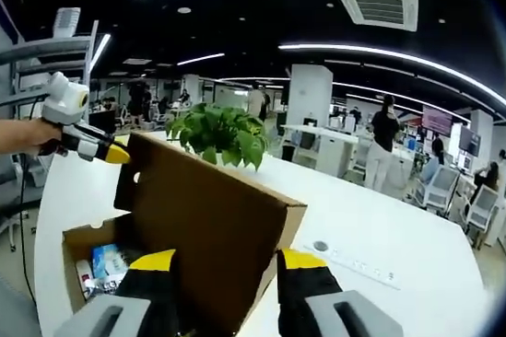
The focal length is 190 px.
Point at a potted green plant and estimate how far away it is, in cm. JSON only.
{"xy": [212, 131], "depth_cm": 60.8}
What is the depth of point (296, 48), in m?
3.62
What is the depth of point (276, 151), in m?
4.19
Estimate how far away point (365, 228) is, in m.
0.47
